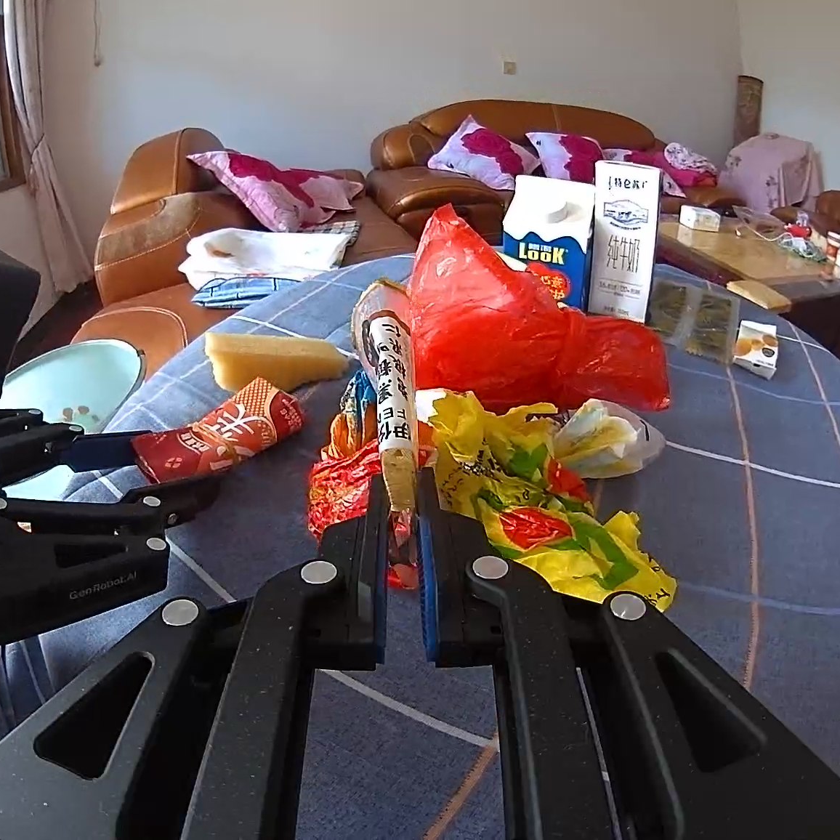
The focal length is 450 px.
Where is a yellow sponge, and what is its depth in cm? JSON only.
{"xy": [289, 362], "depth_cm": 27.3}
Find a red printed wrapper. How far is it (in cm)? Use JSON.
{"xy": [261, 415], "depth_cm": 22.8}
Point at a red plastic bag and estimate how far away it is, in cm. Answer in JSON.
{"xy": [491, 333], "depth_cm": 19.7}
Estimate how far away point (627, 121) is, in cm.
241.0
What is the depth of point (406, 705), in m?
0.120
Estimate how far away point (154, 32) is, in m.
1.747
